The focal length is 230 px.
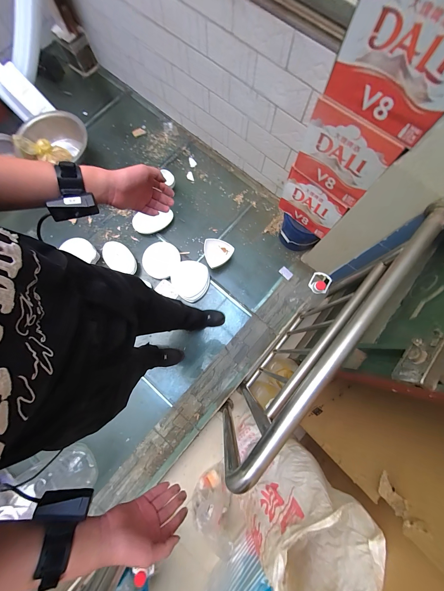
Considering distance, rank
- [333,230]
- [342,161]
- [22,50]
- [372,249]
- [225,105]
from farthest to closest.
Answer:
[22,50], [225,105], [333,230], [372,249], [342,161]

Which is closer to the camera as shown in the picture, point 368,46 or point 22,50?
point 368,46

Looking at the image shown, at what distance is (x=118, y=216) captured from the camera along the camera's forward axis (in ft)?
5.14

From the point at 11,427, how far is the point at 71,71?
105.73 inches

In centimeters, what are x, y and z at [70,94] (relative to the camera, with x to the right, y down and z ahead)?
(-118.3, -157.9, 183.7)

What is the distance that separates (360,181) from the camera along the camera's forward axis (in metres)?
0.82

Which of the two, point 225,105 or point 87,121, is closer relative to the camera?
point 225,105

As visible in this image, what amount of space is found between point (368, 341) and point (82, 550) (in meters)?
0.88

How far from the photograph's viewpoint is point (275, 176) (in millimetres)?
1466

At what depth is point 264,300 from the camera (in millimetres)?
1445

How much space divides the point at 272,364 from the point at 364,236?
0.80 metres

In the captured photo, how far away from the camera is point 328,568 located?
790 millimetres

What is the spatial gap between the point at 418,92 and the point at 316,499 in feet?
3.80

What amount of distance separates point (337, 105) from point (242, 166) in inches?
39.32

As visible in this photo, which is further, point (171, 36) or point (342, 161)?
point (171, 36)

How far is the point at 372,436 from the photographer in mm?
1027

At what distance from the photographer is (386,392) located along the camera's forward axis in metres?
1.13

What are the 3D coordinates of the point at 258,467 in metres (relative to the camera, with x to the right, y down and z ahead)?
(0.087, 0.408, 0.556)

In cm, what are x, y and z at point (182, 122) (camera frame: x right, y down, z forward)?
(-28.1, -123.3, 167.1)

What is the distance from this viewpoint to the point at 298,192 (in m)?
1.09

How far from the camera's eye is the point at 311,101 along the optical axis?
961mm

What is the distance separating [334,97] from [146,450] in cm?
170.2

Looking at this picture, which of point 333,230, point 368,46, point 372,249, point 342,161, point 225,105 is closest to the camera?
point 368,46
